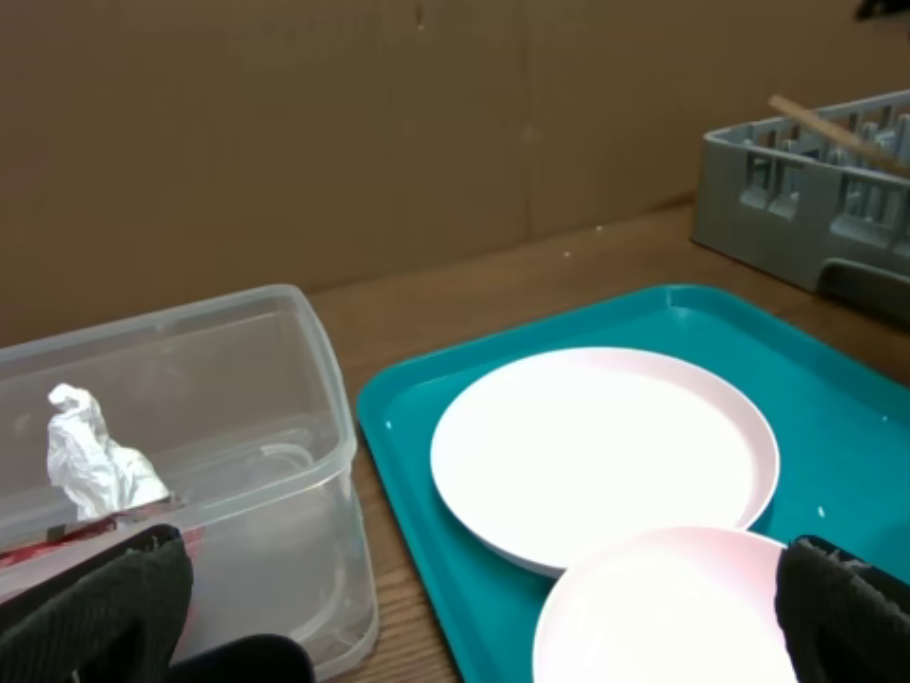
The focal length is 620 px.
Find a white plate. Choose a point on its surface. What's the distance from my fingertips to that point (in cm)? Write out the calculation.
Where the fingertips would meet: at (480, 561), depth ≈ 9.5 cm
White plate: at (601, 444), depth ≈ 36.0 cm
Forward = object depth - fingertip depth = 36.0 - 9.5 = 26.5 cm
Right of the fingertips ≈ 6.8 cm
Down from the fingertips ≈ 2.5 cm
Total distance = √(forward² + right² + down²) = √(26.5² + 6.8² + 2.5²) = 27.5 cm
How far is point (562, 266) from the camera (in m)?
0.603
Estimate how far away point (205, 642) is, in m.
0.226
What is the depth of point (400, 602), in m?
0.287
